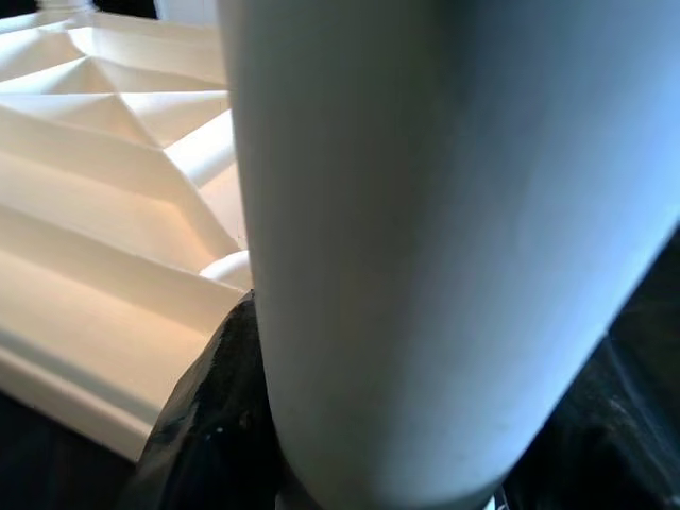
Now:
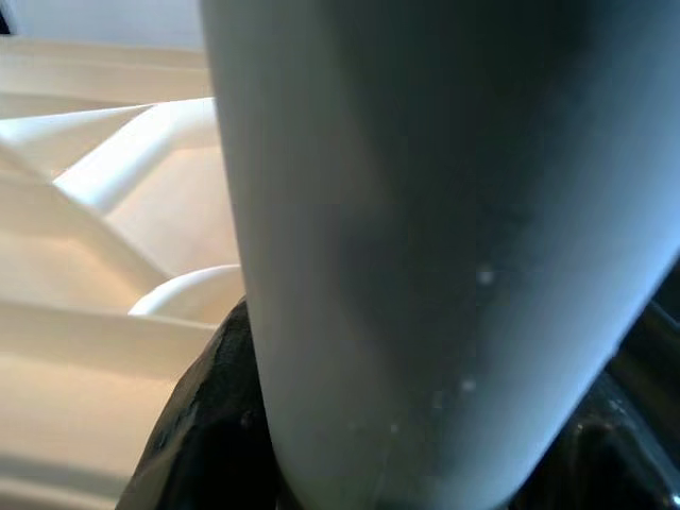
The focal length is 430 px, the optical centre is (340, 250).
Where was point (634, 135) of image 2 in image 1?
out of view
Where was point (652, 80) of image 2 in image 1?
out of view
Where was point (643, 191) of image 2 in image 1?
out of view
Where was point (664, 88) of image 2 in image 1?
out of view
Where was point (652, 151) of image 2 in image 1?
out of view
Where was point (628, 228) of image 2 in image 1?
out of view
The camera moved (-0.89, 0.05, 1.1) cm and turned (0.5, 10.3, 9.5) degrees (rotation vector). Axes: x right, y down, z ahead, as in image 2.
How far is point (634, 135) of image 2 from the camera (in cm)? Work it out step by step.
Same point in image 1: out of view, so can't triangulate
Depth by eye ≈ 4.3 cm
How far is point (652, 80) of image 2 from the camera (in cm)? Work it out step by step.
Same point in image 1: out of view, so can't triangulate
Depth by eye ≈ 4.1 cm
